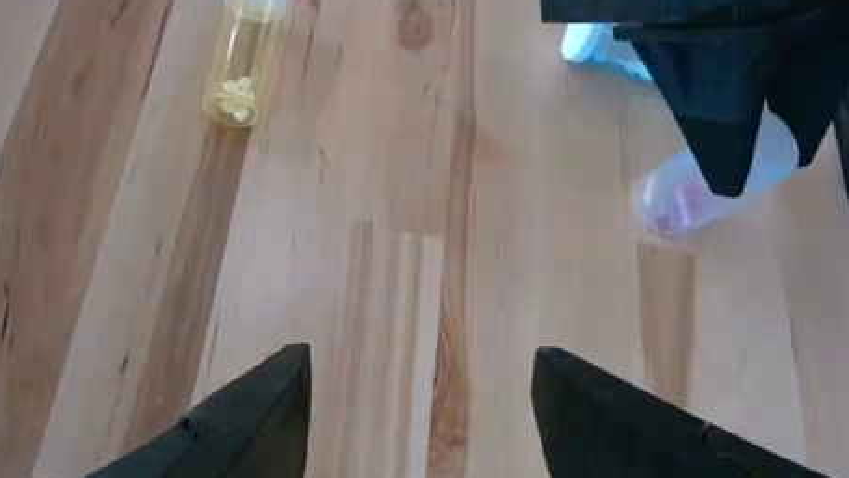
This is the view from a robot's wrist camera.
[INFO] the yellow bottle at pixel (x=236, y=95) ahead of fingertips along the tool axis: 6 inches
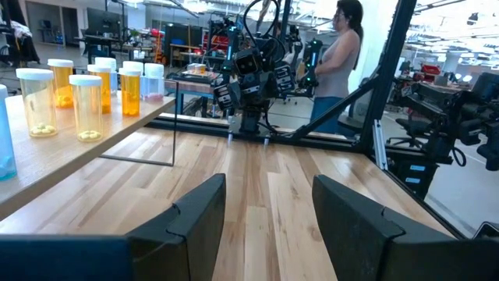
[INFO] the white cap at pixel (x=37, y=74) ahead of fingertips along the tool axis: 5 inches
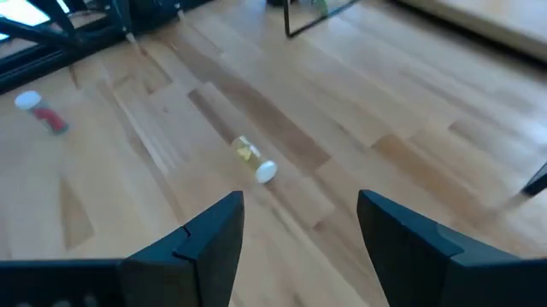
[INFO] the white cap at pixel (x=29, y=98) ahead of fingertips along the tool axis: 10 inches
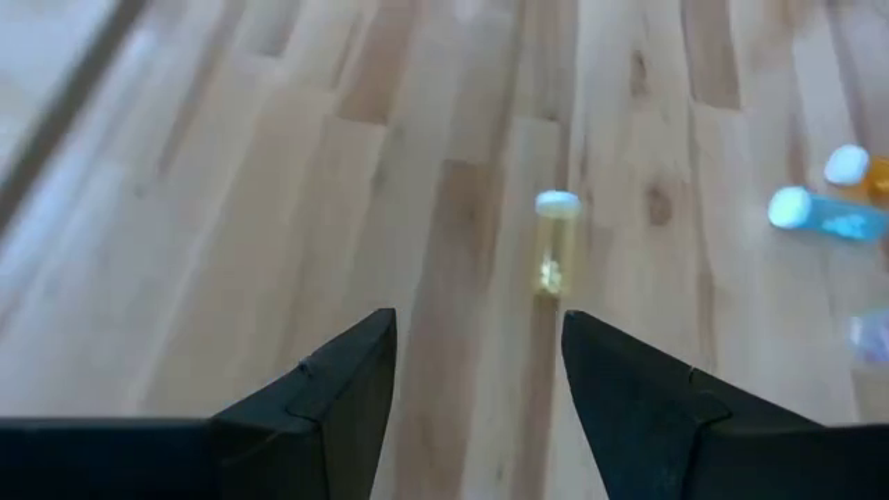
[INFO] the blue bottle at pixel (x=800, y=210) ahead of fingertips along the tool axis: 7 inches
